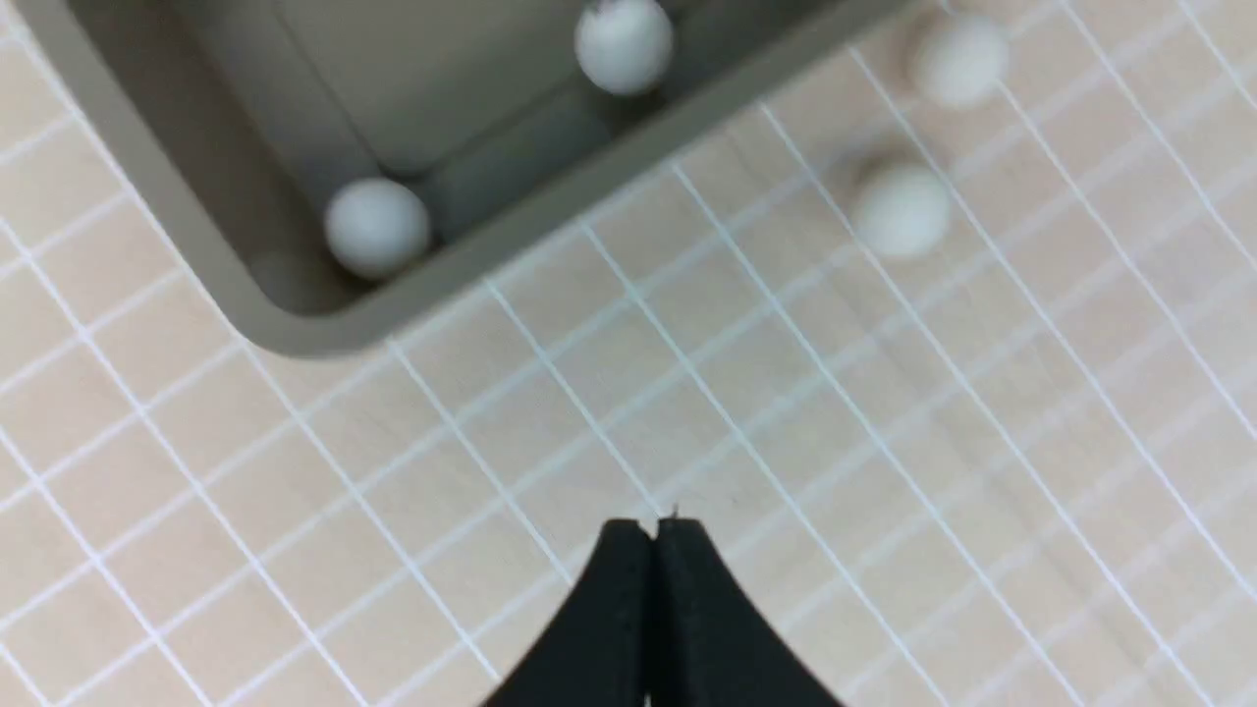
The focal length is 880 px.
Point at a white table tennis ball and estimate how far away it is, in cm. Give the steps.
Pixel: (613, 70)
Edges: (575, 48), (673, 48)
Span in pixels = 673 - 575 = 98 px
True span ≈ 3.9 cm
Depth = focal length * true span / span in pixels = 880 * 3.9 / 98 = 35.0 cm
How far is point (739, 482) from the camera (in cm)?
37.9
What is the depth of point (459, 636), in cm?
36.6
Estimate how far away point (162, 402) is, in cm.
36.2
